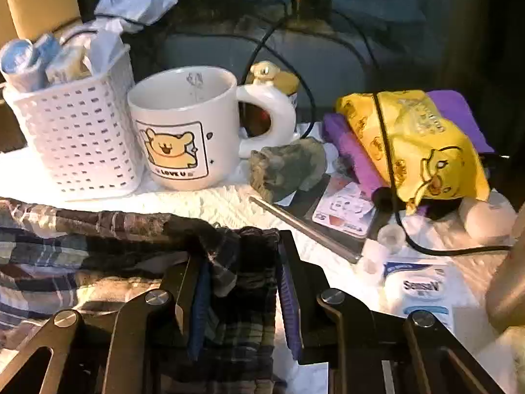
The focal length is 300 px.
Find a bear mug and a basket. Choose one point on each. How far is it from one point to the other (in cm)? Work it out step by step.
Bear mug: pixel (188, 128), depth ≈ 22.3 cm
Basket: pixel (76, 133), depth ≈ 21.1 cm
Offset in the image plane ≈ 9.1 cm
Depth offset = 22.3 - 21.1 = 1.2 cm
Straight-line distance = sqrt(offset in the image plane^2 + depth offset^2) = sqrt(9.1^2 + 1.2^2) = 9.2 cm
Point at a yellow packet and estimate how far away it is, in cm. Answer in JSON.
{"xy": [416, 142], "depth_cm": 19.4}
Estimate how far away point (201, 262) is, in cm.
9.9
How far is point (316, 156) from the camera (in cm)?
23.0
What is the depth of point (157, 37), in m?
0.297
